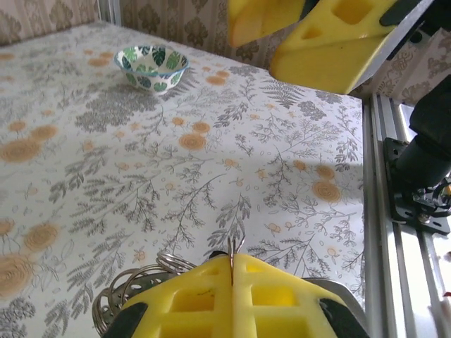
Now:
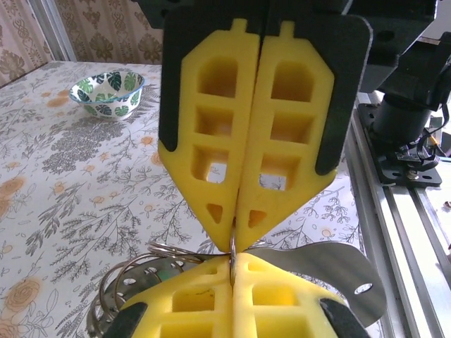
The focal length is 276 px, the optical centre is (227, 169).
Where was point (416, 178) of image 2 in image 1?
[427, 222]
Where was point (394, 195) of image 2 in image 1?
[402, 233]
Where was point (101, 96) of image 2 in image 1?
[142, 67]
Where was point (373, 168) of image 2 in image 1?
[387, 202]
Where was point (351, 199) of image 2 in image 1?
[361, 226]
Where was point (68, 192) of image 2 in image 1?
[96, 152]
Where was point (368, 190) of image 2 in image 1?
[377, 222]
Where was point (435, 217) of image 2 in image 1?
[437, 264]
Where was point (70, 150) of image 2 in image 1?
[104, 112]
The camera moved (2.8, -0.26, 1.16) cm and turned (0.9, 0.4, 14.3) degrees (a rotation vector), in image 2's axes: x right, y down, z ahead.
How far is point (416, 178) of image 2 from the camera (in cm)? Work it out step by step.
Same point in image 1: (427, 222)
Lens distortion: small
Corrected for the turn = (427, 222) rotated by (-0.9, -0.4, -14.3) degrees = (432, 175)
Shift in x = 432 - 416 = 16 px
Pixels from centre = 432 - 227 = 205 px
Depth = (focal length × move right - pixels from centre × move ahead) / shift = (276 × 2.8 - 205 × 1.16) / 16 = (772.8 - 237.8) / 16 = 535 / 16 = 33.4 cm
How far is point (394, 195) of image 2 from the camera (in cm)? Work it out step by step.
Same point in image 1: (402, 233)
Lens distortion: small
Corrected for the turn = (402, 233) rotated by (-0.9, -0.4, -14.3) degrees = (411, 192)
Shift in x = 411 - 394 = 17 px
Pixels from centre = 411 - 227 = 184 px
Depth = (focal length × move right - pixels from centre × move ahead) / shift = (276 × 2.8 - 184 × 1.16) / 17 = (772.8 - 213.44) / 17 = 559.36 / 17 = 32.9 cm
